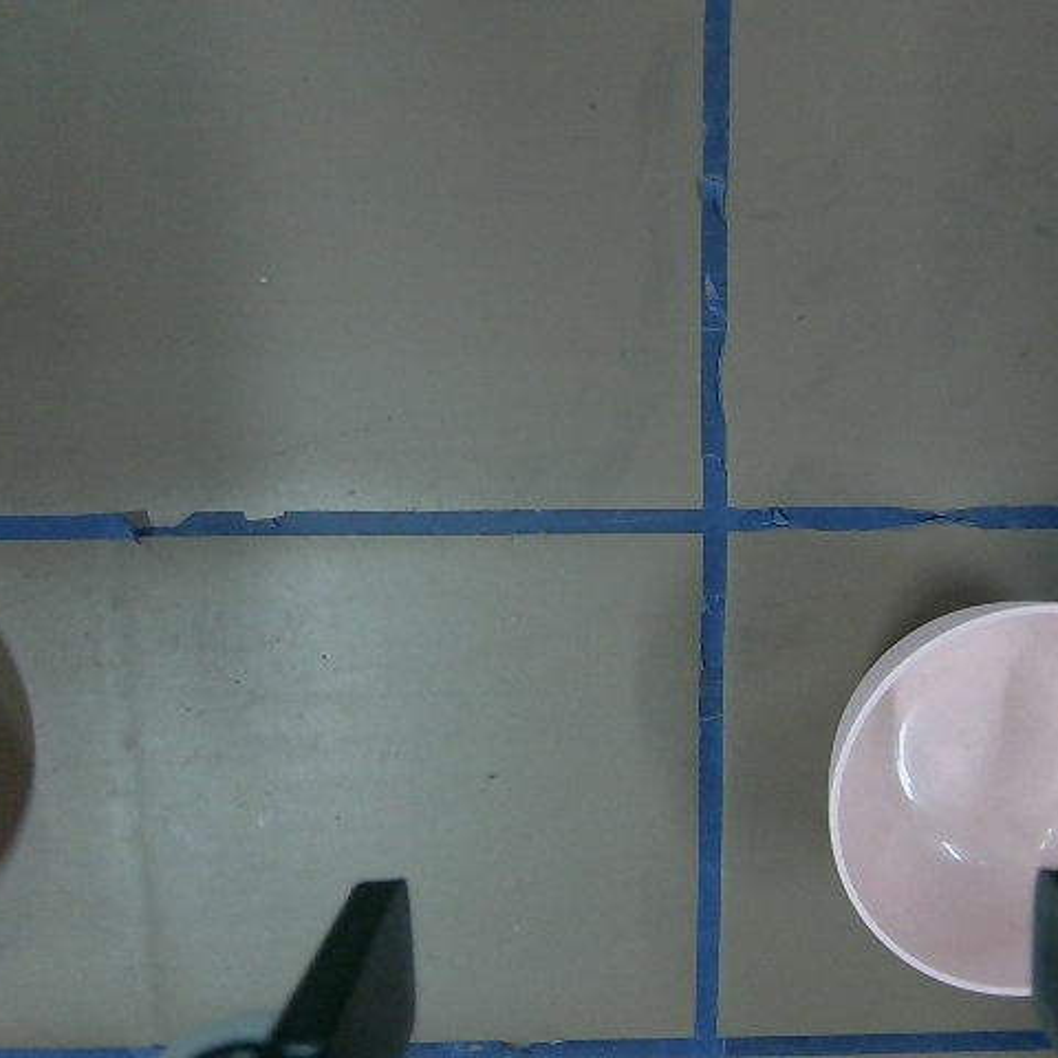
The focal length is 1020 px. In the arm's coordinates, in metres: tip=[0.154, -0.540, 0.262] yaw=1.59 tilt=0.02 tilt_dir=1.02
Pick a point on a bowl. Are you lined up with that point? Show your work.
Bowl: at (1030, 794)
Where the gripper would land: (661, 605)
Gap right in the picture ≈ 0.156 m
Gap up in the picture ≈ -0.084 m
Picture right, in the arm's axes = (cos(yaw), sin(yaw)) = (cos(1.59), sin(1.59)) = (-0.019, 1.000)
Picture up, in the arm's axes = (-sin(yaw), cos(yaw)) = (-1.000, -0.019)
Move = gap right × picture right + gap up × picture up = 0.156 × (-0.019, 1.000) + (-0.084) × (-1.000, -0.019) = (0.081, 0.158) m
Target = tip + move = (0.154, -0.540) + (0.081, 0.158) = (0.235, -0.382) m
Length of the move = √(0.081² + 0.158²) = 0.178 m
Lined up (within 0.02 m)? 0.178 ≥ 0.02, so no
